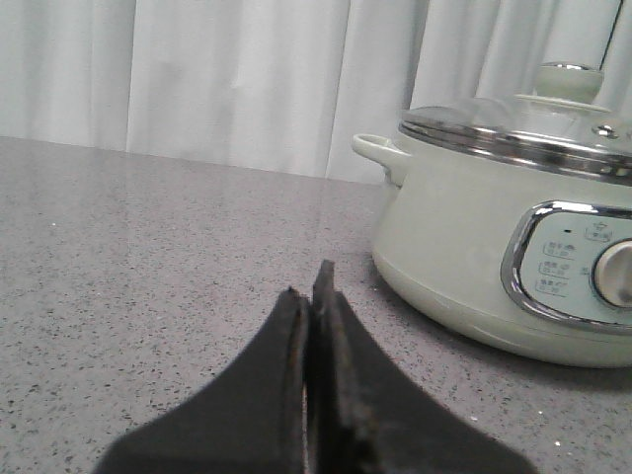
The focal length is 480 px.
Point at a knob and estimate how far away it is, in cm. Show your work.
Location: (613, 269)
Edge pixels: (612, 245), (612, 304)
Span in the image = 304 - 245 = 59 px
Actual span ≈ 3.4 cm
Distance = focal length · actual span / span in the image = 480 · 3.4 / 59 = 27.7 cm
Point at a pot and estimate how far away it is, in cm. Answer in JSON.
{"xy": [504, 237], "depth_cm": 29.4}
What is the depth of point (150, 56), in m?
0.709
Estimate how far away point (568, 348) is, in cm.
29.7
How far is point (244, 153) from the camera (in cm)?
77.5
